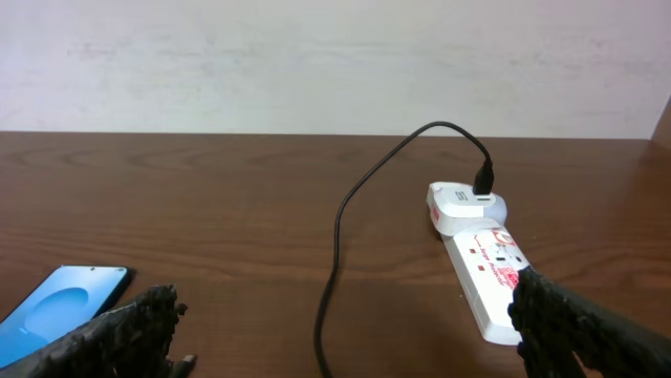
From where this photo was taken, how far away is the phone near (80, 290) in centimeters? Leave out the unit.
29.4
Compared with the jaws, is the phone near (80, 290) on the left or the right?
left
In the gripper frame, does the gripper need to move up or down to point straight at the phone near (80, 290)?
down
